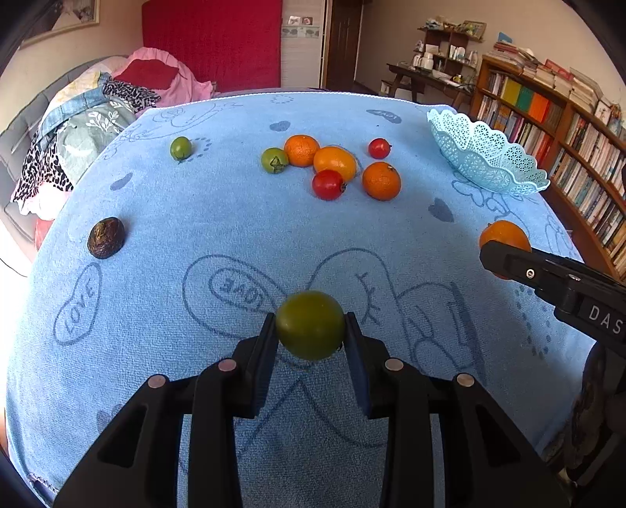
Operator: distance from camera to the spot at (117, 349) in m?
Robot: Approximately 0.117 m
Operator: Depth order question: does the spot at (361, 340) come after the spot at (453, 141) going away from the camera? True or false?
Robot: False
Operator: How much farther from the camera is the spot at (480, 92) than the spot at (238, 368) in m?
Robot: Approximately 1.057 m
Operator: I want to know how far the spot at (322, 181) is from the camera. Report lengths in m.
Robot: Approximately 0.206 m
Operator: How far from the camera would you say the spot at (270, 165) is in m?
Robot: Approximately 0.227 m
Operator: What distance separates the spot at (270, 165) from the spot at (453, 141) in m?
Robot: Approximately 0.213 m
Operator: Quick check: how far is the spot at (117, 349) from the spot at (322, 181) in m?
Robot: Approximately 0.214 m
